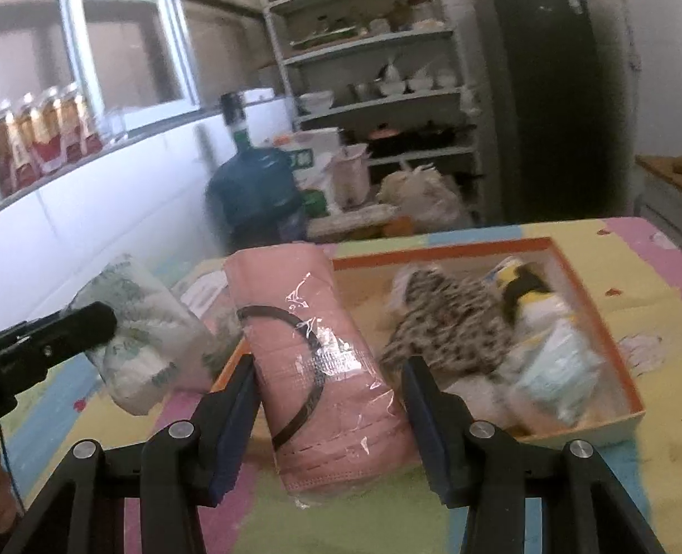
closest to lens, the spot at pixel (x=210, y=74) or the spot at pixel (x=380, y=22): spot at pixel (x=210, y=74)
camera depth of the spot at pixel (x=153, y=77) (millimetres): 887
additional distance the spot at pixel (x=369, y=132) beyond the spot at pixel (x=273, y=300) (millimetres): 1794
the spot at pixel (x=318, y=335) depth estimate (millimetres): 111
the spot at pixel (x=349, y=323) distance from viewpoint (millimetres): 119
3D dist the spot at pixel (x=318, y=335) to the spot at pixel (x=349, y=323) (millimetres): 13
